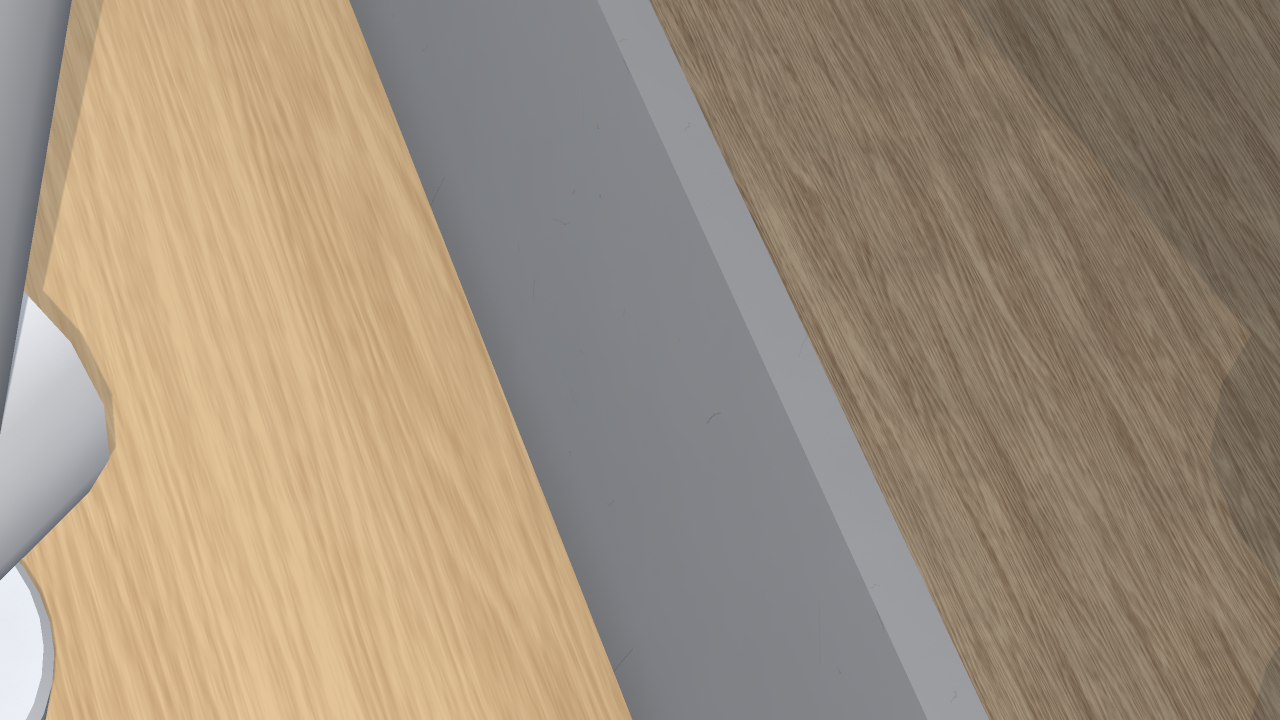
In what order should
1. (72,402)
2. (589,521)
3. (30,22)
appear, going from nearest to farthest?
(30,22) < (72,402) < (589,521)

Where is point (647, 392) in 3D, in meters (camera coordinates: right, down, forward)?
(0.003, 0.012, 1.007)

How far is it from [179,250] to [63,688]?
215mm

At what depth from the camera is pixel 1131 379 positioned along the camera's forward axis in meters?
2.137

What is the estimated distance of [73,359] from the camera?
878 millimetres

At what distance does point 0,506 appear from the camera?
85.6cm

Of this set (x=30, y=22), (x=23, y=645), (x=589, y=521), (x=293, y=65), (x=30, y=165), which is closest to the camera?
(x=30, y=22)

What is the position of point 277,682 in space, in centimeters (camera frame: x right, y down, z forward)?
(-13.3, 11.9, 102.6)

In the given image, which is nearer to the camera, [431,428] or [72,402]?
[72,402]

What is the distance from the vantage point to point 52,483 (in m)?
0.879

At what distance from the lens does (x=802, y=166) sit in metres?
2.189

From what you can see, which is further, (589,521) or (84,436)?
(589,521)

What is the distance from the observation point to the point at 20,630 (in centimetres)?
97.1

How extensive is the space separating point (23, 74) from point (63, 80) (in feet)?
1.612

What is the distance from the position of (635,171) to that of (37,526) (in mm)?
251

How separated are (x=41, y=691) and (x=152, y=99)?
1.054 feet

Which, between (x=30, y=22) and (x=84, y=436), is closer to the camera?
(x=30, y=22)

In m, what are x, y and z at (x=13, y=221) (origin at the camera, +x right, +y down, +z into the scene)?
(-0.169, -0.037, 0.750)

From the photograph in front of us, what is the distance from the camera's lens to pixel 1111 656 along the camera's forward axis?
77.28 inches

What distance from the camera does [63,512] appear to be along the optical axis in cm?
90.5

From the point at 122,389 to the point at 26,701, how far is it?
0.172 metres

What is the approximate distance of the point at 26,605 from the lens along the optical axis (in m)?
0.978

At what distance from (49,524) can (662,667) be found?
243mm
